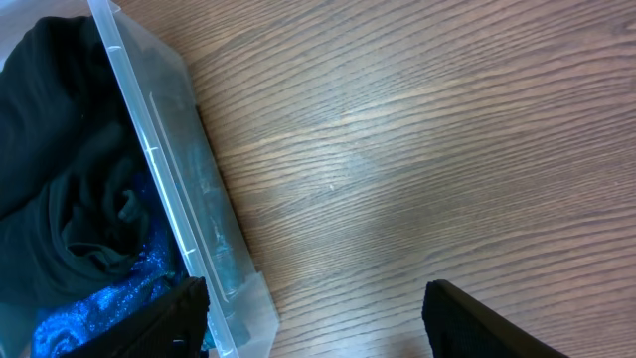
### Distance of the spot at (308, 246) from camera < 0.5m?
Yes.

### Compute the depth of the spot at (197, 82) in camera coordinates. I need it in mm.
Approximately 370mm.

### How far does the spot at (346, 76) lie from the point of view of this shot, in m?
Approximately 0.339m.

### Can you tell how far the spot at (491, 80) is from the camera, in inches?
Approximately 12.4in.

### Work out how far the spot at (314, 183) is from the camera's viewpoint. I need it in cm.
Approximately 35.3cm.

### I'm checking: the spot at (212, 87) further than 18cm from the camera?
Yes.

